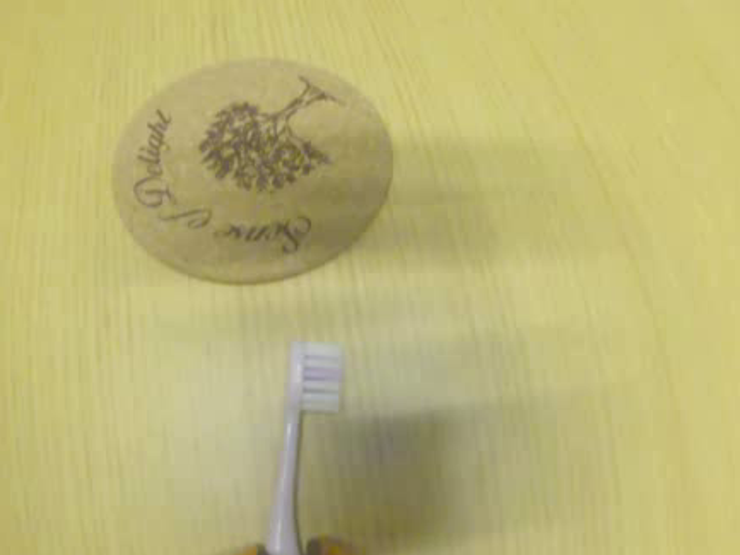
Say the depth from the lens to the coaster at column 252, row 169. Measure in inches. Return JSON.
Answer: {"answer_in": 6.9}
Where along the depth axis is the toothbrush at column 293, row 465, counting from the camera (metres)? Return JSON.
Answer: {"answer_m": 0.144}
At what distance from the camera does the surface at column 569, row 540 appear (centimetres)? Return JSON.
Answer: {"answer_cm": 14.5}
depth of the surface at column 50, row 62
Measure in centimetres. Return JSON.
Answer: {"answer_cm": 19.3}
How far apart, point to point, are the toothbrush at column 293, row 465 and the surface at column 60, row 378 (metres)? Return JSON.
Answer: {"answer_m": 0.080}
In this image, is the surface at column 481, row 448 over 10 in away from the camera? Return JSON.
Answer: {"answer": false}
